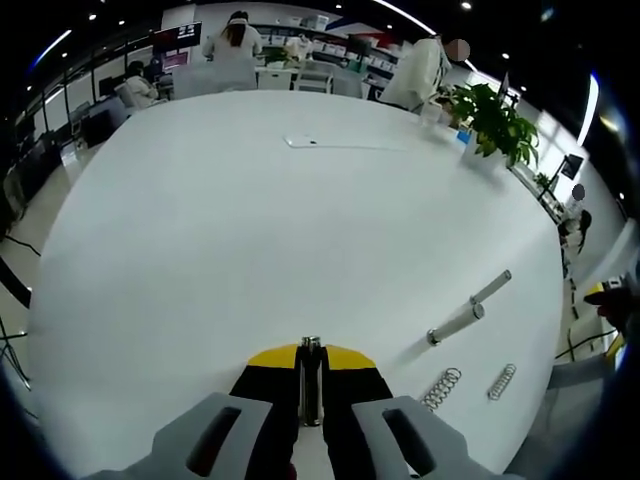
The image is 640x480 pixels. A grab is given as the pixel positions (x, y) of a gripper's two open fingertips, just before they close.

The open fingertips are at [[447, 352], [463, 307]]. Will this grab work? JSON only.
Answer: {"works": true}

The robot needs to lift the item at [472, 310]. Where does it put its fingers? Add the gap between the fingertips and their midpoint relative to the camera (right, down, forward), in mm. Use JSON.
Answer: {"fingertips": [[446, 340], [460, 313]], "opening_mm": 32, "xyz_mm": [110, 60, 133]}

